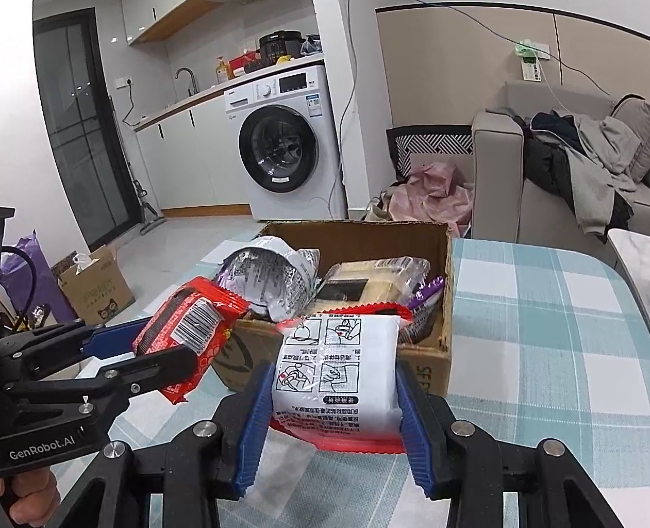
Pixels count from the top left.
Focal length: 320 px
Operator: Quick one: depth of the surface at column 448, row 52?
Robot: 55.0 in
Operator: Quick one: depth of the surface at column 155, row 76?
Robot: 85.2 in
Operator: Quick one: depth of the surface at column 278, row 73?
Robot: 55.6 in
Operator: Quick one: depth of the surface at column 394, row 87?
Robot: 65.8 in
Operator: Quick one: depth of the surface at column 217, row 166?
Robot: 77.9 in
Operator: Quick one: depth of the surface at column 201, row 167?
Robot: 81.1 in
